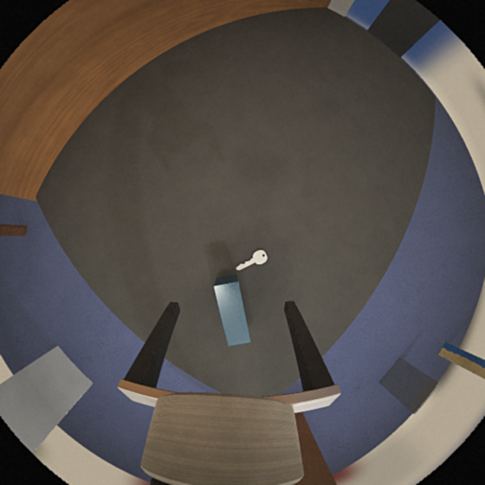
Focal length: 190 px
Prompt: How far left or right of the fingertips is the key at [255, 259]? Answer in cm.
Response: Right: 2.8 cm

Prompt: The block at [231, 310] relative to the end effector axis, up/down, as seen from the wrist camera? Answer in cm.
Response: Down: 7.6 cm

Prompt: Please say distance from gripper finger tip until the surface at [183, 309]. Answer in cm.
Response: Roughly 17.9 cm

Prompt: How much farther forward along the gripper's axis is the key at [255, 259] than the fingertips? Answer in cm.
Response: Roughly 14.6 cm

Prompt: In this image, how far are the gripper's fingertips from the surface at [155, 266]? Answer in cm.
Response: Roughly 19.1 cm

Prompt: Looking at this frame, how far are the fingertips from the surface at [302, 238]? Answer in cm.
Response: Roughly 19.6 cm

